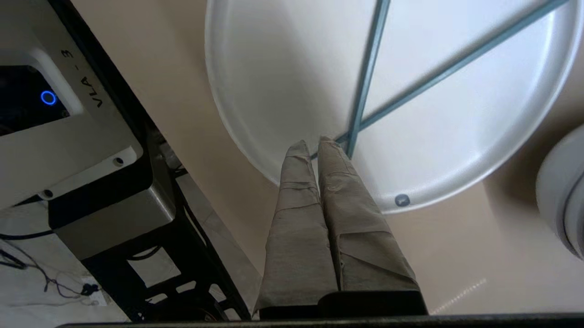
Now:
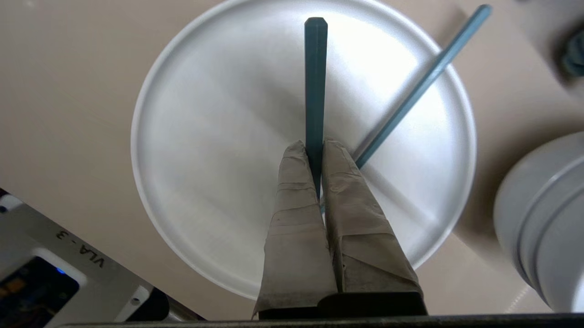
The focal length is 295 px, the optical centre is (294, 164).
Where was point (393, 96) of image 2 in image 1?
[507, 16]
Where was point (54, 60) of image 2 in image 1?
out of view
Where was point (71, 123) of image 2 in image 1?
out of view
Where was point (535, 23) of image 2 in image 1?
out of view
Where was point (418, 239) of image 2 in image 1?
[453, 176]
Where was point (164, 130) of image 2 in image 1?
out of view
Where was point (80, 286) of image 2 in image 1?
[72, 112]
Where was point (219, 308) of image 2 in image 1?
[223, 184]
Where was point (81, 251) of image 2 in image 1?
[82, 81]
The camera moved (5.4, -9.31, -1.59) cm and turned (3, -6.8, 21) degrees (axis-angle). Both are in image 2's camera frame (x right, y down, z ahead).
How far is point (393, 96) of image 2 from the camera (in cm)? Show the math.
Same point in image 1: (507, 16)
Lens distortion: small
Corrected for the turn = (507, 16) rotated by (-3, 6.8, -21) degrees = (485, -53)
Shift in y = -53 − 96 = -149 px
Pixels from centre = -53 − 164 = -217 px
Depth = (focal length × move down − pixels from centre × move ahead) ÷ shift = (295 × (-9.31) − (-217) × (-1.59)) ÷ (-149) = (-2746.45 − 345.03) ÷ (-149) = -3091.48 ÷ (-149) = 20.7 cm
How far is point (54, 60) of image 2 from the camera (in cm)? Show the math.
Same point in image 1: out of view, so can't triangulate
Depth by eye ≈ 19.5 cm
